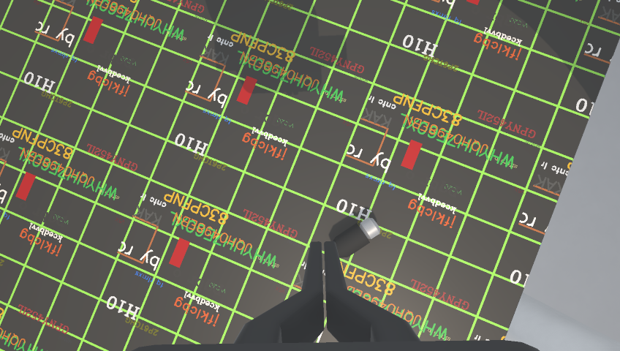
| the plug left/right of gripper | right |
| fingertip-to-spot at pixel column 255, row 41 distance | 245 millimeters |
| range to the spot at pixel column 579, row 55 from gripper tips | 322 millimeters |
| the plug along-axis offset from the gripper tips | 132 millimeters |
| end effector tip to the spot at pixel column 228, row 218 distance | 188 millimeters |
